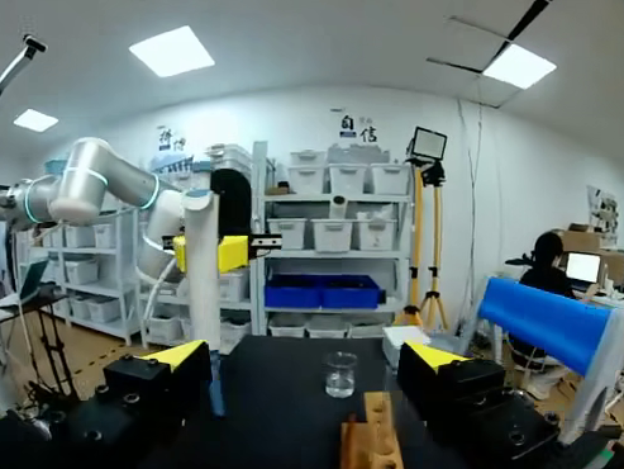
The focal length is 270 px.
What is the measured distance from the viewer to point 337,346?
736 mm

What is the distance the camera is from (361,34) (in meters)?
1.633

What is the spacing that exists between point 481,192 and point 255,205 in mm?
2264

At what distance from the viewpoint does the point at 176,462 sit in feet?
0.817

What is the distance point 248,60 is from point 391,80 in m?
1.384

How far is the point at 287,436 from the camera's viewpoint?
34.9cm

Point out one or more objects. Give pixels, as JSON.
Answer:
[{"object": "beaker", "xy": [338, 374]}]

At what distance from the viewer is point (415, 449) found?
0.296 m

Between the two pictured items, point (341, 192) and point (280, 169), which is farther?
point (280, 169)

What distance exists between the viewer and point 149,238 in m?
0.395

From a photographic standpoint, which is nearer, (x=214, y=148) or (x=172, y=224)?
(x=172, y=224)

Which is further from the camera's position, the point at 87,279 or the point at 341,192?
the point at 87,279

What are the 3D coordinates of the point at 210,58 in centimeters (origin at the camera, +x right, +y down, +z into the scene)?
(-86.3, -154.3, 184.1)

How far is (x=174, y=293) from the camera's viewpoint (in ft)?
6.854

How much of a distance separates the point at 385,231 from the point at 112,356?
102.15 inches

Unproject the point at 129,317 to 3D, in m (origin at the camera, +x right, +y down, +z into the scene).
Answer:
(-1.852, 0.816, 2.157)

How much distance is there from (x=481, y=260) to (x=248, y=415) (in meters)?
2.747

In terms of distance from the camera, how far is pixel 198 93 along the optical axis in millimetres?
2448
